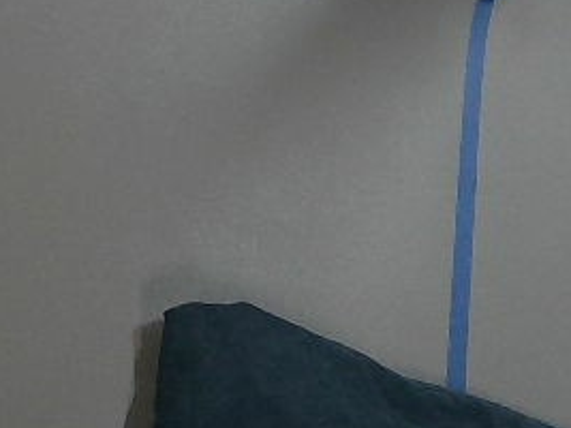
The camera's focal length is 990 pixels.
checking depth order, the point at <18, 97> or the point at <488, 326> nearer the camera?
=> point at <18, 97>
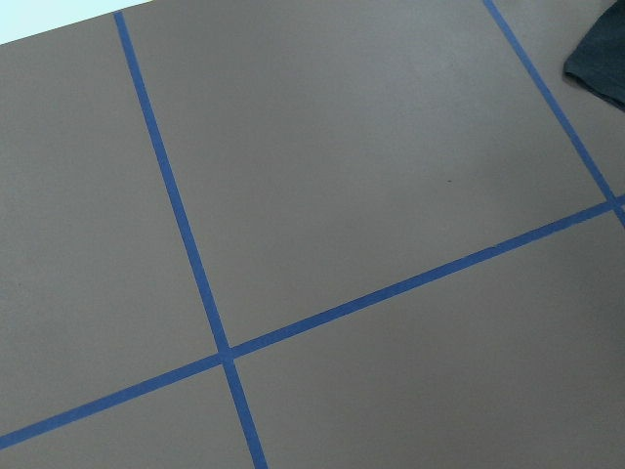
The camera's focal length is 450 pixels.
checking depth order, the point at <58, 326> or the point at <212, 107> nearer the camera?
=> point at <58, 326>
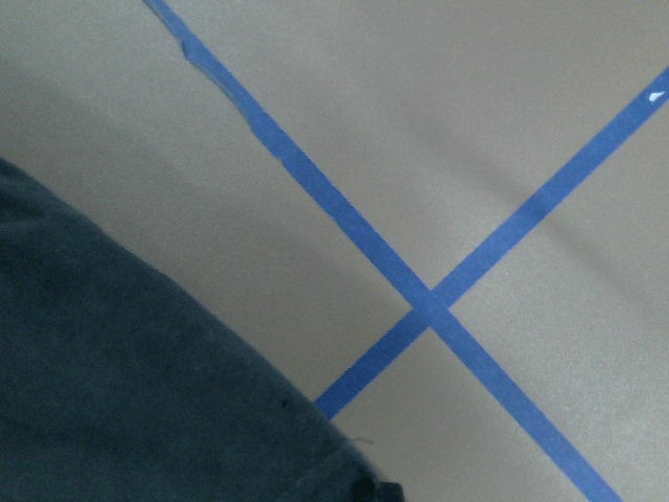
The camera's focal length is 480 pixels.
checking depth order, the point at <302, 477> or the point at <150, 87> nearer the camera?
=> point at <302, 477>
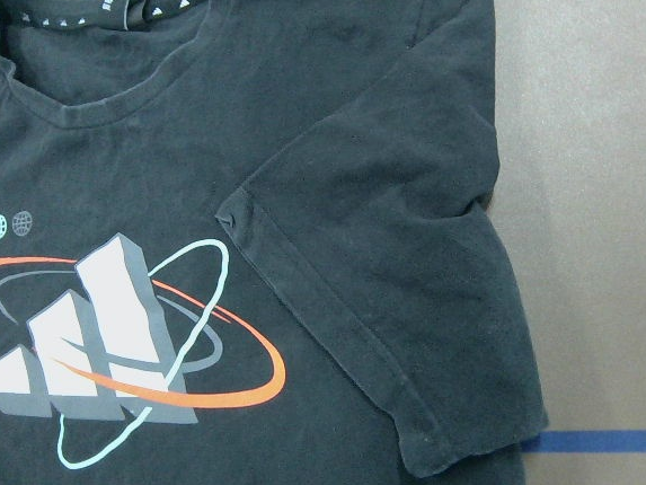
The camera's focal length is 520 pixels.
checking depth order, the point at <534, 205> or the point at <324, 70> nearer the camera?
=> point at <534, 205>
